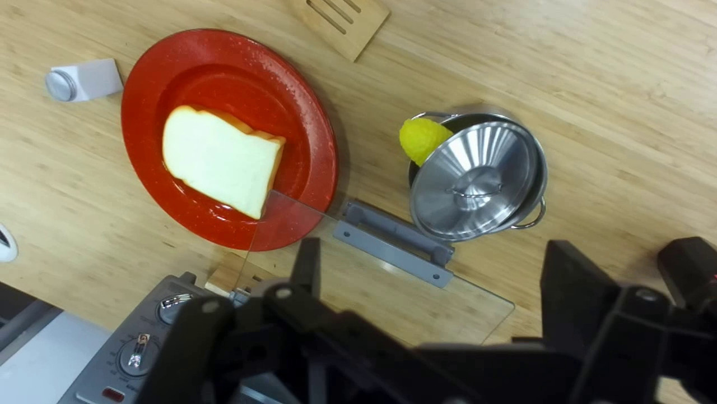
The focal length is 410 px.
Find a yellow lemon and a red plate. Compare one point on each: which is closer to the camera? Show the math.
Yellow lemon: pixel (423, 139), depth ≈ 32.8 cm
Red plate: pixel (314, 141), depth ≈ 43.7 cm
Compare the depths: 32.8 < 43.7
Closer: yellow lemon
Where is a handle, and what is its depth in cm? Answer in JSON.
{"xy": [392, 254], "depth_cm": 43.1}
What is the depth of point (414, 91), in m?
0.407
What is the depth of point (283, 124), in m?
0.451
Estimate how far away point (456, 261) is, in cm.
49.2
